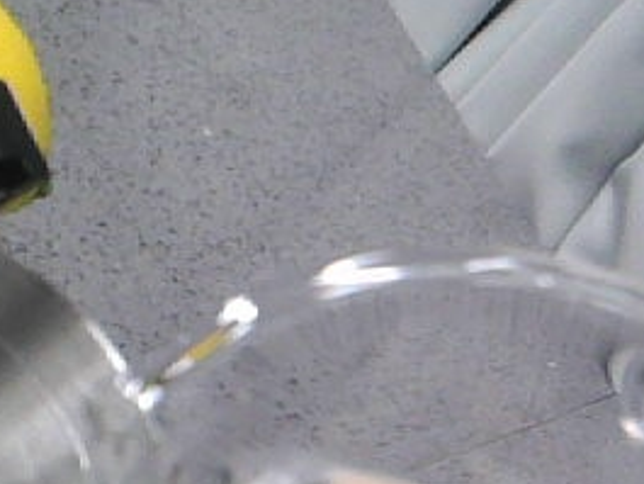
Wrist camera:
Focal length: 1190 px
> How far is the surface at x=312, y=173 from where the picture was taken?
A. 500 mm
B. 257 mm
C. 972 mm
A
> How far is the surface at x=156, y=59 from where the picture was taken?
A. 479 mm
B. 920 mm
A
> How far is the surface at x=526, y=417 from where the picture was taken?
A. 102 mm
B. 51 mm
A
